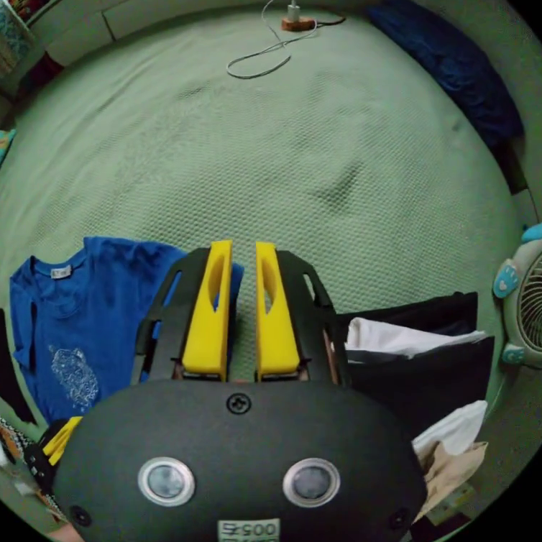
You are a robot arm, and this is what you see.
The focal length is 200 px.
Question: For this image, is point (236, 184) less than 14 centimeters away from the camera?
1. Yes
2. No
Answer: 2.

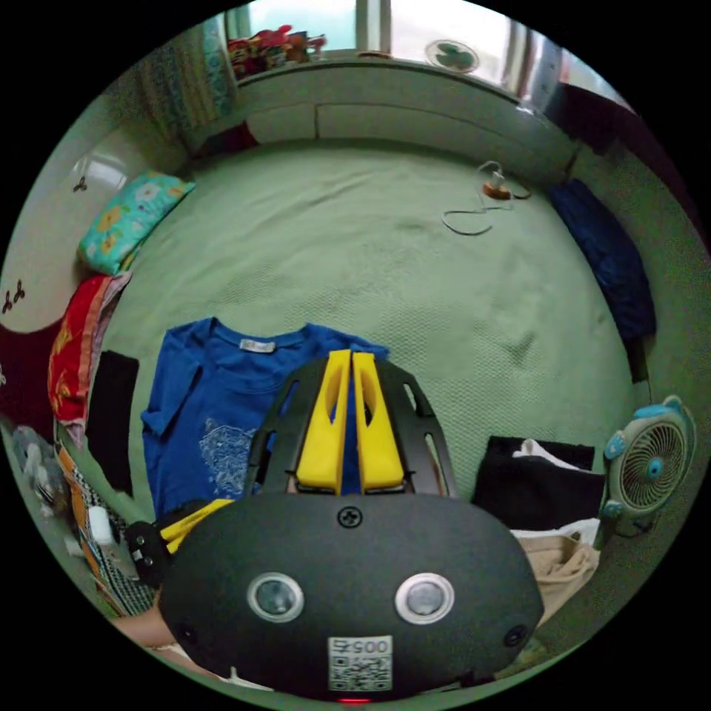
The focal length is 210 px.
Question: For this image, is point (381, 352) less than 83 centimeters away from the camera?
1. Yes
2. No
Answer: 1.

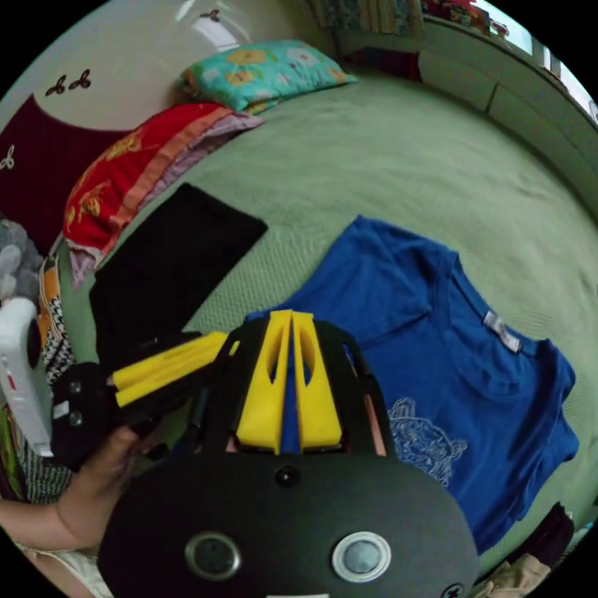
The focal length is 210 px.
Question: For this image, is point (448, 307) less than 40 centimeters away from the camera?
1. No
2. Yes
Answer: 2.

